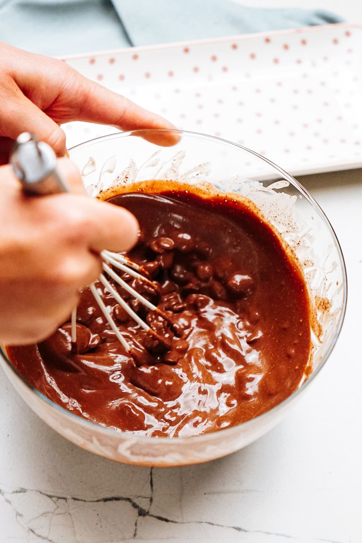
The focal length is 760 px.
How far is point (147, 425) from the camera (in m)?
0.570
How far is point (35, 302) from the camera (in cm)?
43.9
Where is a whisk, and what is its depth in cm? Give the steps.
Position in the image: (51, 182)
Endpoints: (18, 137), (162, 342)
Span in the image = sqrt((162 - 18)^2 + (342 - 137)^2) = 251 px
Actual span ≈ 13.5 cm
Distance from the camera = focal length * actual span / span in the image = 760 * 13.5 / 251 = 40.9 cm
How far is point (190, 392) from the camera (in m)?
0.591
